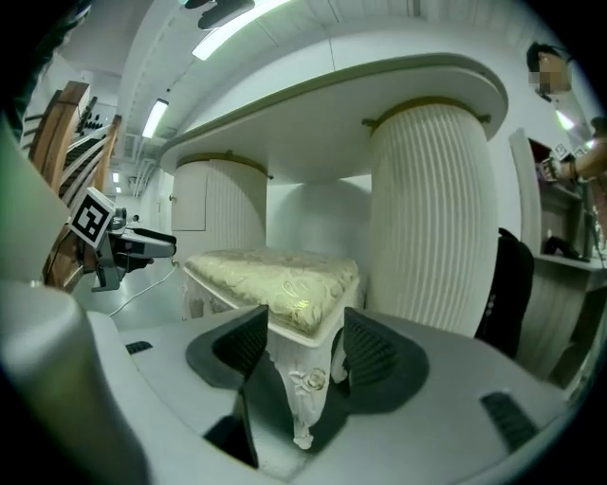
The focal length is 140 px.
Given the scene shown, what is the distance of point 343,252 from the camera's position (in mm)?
692

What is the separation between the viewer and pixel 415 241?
7.36 inches

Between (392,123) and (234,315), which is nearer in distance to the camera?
(234,315)

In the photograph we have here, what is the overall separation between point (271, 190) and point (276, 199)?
6.5 cm

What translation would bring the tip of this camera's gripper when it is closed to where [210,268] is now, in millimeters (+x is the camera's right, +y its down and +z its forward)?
(-149, -8, 103)

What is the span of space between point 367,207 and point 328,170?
0.836 ft

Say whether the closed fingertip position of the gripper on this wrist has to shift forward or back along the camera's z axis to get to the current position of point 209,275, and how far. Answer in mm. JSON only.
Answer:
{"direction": "forward", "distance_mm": 97}

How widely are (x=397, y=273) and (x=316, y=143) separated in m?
0.377

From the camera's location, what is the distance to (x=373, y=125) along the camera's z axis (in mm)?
248

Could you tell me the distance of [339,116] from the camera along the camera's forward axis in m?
0.241

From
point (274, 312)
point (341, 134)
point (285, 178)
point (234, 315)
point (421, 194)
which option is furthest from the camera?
point (285, 178)

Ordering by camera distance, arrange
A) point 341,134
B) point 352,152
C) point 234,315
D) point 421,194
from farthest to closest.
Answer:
point 352,152
point 341,134
point 421,194
point 234,315

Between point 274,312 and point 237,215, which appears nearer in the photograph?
point 274,312

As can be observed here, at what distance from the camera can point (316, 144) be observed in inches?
14.07

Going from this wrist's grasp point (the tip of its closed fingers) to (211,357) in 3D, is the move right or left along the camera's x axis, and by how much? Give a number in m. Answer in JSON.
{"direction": "left", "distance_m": 0.026}

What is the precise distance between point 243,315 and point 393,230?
262mm

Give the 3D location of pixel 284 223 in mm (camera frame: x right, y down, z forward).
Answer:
(-118, -104, 812)

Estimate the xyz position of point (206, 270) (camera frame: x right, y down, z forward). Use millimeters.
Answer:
(-165, 49, 212)

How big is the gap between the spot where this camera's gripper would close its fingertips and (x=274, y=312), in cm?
4.2

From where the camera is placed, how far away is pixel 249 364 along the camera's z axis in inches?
2.78

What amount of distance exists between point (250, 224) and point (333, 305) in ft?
1.393

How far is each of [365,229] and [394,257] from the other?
16.98 inches

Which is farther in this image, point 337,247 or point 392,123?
point 337,247

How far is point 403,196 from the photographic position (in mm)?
205

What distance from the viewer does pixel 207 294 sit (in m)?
0.229

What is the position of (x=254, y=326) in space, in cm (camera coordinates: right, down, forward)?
(-3.0, 5.2, 7.7)

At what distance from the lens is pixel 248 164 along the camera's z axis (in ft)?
1.480
